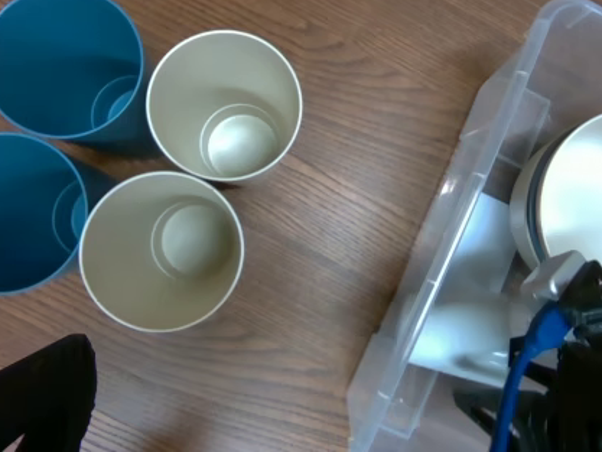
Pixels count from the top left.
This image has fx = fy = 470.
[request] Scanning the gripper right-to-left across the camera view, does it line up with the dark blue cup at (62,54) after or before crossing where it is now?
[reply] after
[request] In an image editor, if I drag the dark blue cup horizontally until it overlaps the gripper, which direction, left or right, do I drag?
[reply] right
